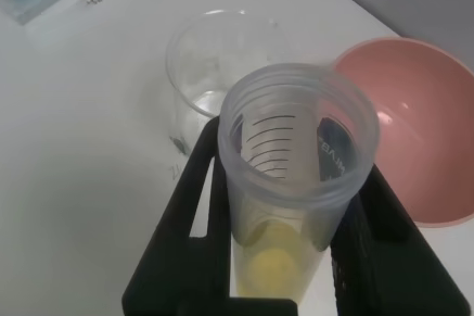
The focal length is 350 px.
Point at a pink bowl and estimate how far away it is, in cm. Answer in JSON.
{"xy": [443, 152], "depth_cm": 30.2}
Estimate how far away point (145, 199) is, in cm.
28.4
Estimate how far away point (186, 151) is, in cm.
30.2
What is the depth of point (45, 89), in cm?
30.2
